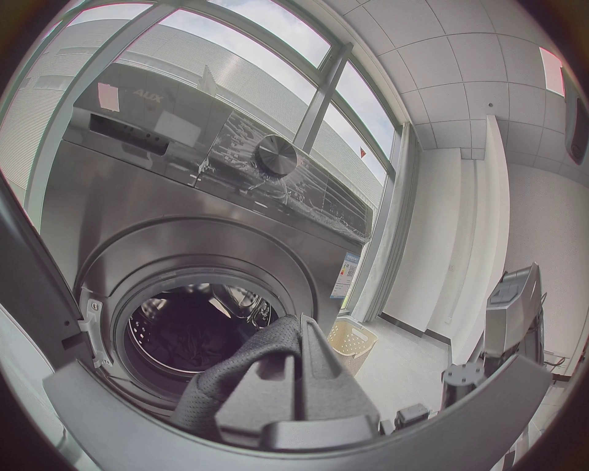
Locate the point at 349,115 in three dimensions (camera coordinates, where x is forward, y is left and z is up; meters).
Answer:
(1.297, -0.553, 1.190)

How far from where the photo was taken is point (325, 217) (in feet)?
0.897

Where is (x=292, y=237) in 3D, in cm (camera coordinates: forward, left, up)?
(25.4, 0.3, -0.4)

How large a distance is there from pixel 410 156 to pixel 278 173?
250.7 cm

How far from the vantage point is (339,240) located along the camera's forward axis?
12.39 inches

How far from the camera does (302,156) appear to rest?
241 millimetres

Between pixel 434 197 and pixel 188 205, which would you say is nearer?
pixel 188 205

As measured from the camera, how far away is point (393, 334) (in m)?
1.551

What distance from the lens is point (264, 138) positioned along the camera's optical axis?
0.188 m

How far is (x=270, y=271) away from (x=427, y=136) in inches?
118.30

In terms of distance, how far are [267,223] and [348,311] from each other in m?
2.093

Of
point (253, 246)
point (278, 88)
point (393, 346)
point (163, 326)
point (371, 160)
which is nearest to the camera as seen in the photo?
point (253, 246)

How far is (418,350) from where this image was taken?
1199mm

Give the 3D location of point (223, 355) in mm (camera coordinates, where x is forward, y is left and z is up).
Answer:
(345, 189, -324)

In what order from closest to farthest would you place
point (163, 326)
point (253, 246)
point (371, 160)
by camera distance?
point (253, 246) < point (163, 326) < point (371, 160)

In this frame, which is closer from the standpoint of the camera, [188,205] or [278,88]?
[188,205]

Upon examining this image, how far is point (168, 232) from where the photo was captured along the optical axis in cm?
16.2

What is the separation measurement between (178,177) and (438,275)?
2646 millimetres

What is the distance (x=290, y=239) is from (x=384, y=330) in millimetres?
2134

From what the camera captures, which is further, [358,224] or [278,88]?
[278,88]

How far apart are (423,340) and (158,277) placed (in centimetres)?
262.5

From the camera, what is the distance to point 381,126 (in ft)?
5.459

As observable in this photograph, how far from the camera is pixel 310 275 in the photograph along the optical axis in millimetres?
294
